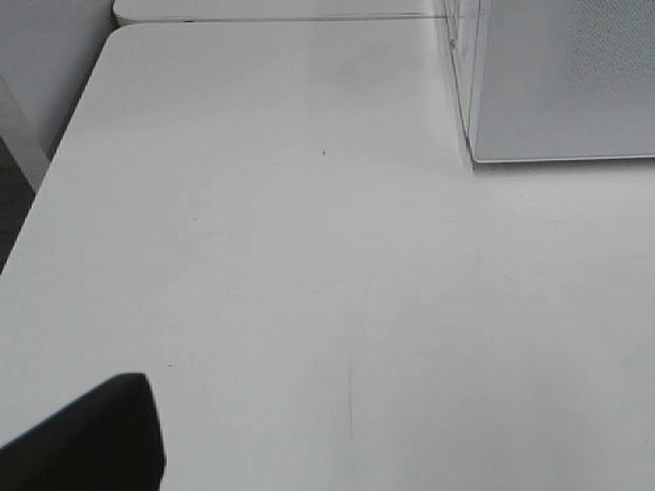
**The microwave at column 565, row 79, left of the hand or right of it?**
The microwave at column 565, row 79? right.

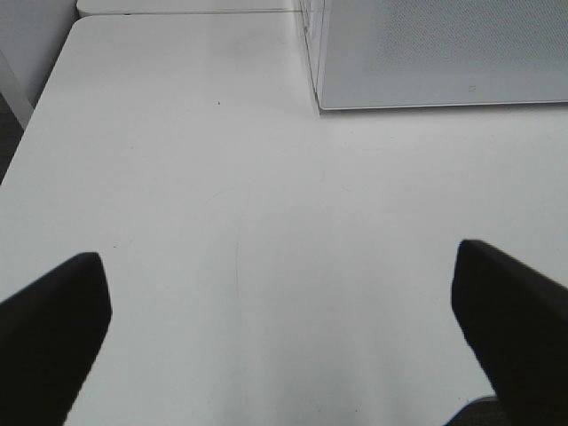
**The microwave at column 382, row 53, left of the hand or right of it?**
The microwave at column 382, row 53? right.

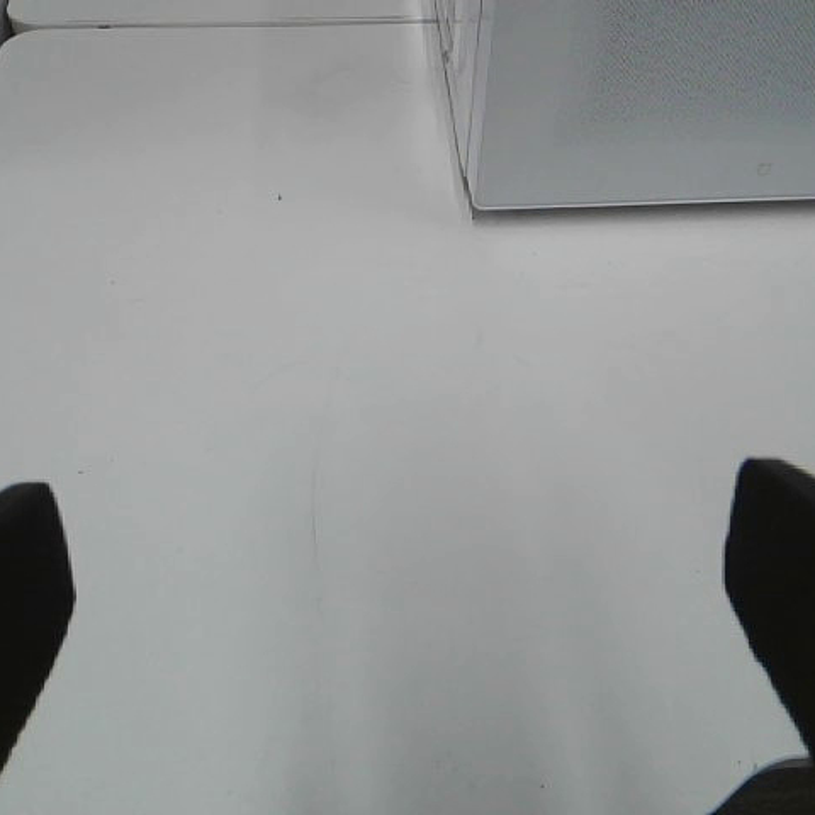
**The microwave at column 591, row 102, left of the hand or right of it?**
The microwave at column 591, row 102? right.

